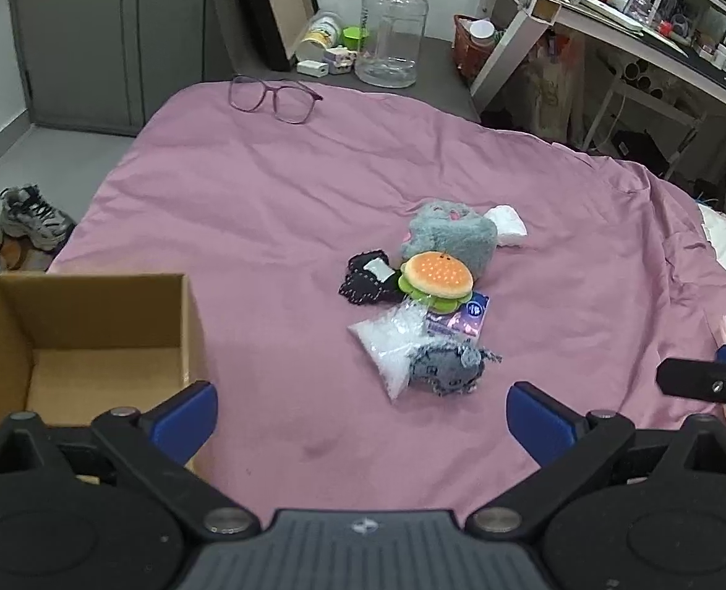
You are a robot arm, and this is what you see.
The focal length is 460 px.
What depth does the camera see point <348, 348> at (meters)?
0.389 m.
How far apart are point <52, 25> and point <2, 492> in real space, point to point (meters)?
1.566 m.
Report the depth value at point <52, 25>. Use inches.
39.4 in.
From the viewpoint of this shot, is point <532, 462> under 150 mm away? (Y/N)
N.
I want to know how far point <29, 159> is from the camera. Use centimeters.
115.7 cm.
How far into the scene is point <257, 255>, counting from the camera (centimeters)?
43.9 cm.
